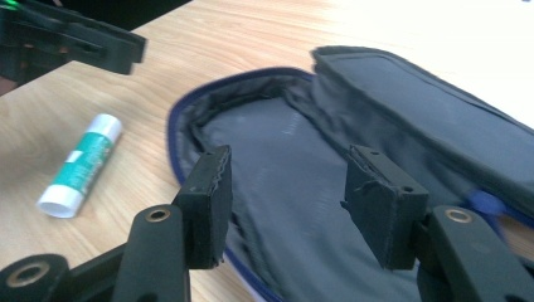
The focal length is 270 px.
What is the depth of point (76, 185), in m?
0.207
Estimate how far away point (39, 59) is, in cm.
18.9
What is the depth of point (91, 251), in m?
0.187
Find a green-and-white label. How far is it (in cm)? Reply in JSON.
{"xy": [83, 162], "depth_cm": 22.0}
